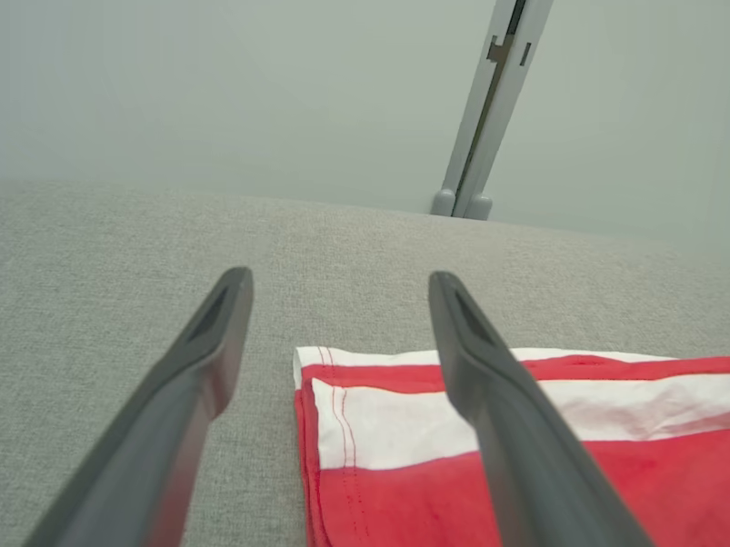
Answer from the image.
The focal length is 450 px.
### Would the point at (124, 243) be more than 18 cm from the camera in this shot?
yes

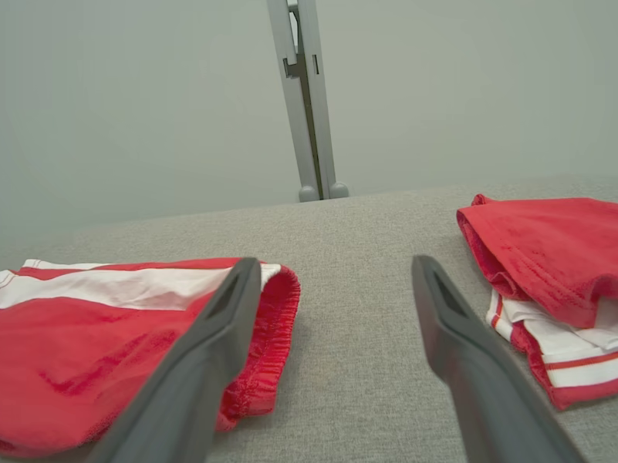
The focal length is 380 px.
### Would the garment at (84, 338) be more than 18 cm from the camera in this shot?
yes

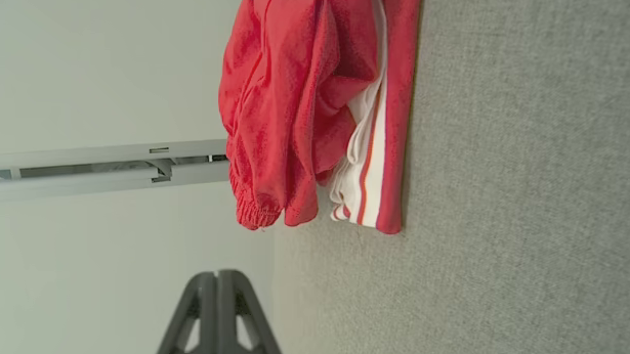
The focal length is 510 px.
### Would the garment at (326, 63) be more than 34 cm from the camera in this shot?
no

